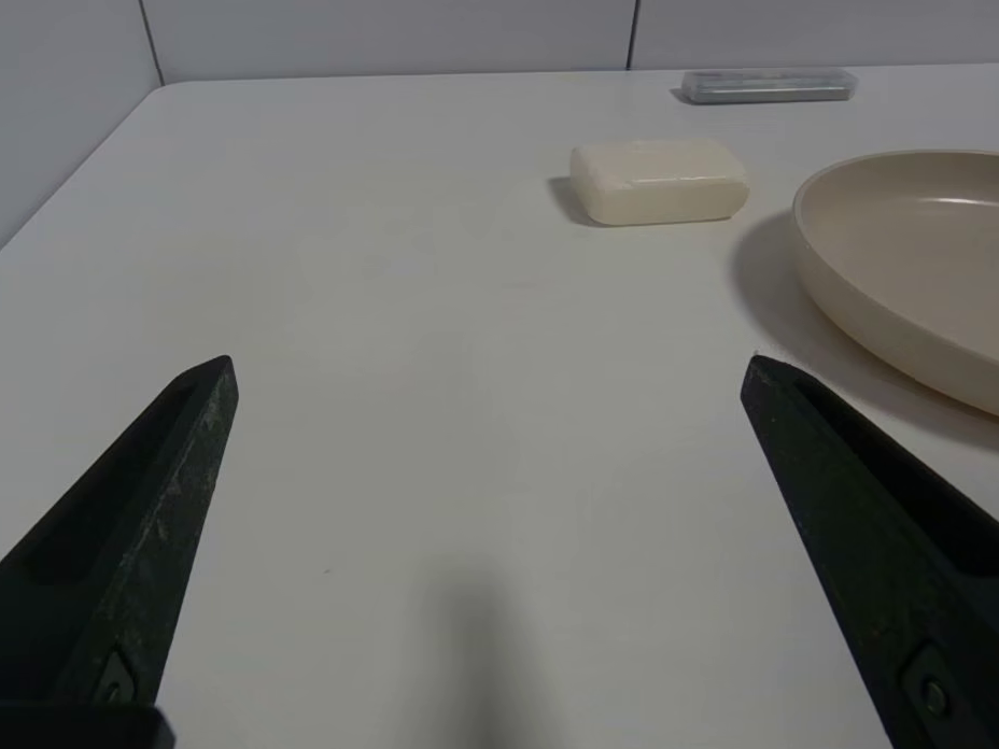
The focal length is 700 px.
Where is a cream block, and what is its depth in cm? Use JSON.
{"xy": [659, 181], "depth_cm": 38.7}
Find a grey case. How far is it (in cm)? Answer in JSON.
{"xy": [768, 86], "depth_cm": 54.5}
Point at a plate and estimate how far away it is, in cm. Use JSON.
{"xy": [873, 312], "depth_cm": 28.0}
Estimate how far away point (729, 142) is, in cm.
49.0
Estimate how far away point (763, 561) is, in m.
0.238
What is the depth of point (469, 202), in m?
0.428
